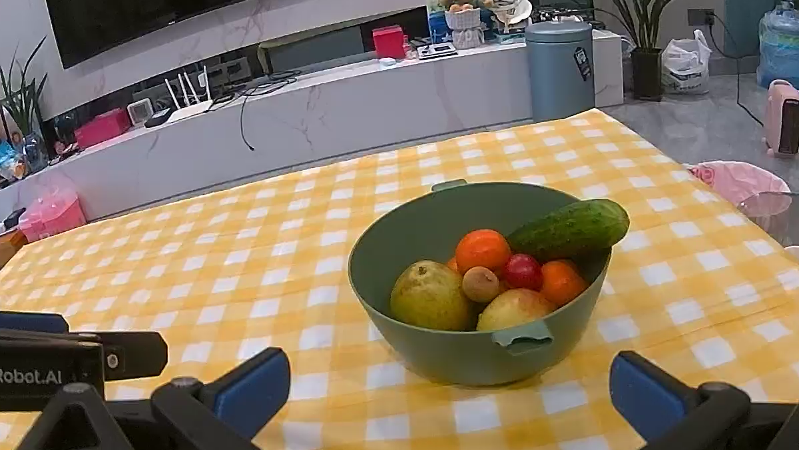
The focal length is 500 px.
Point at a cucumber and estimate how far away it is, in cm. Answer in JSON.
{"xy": [578, 229], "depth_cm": 33.0}
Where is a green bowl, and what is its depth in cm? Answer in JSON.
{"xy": [427, 227], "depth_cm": 44.7}
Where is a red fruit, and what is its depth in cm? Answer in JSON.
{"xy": [523, 269], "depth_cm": 36.5}
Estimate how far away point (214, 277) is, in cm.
53.4
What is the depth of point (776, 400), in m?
0.28
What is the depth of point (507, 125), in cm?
197.9
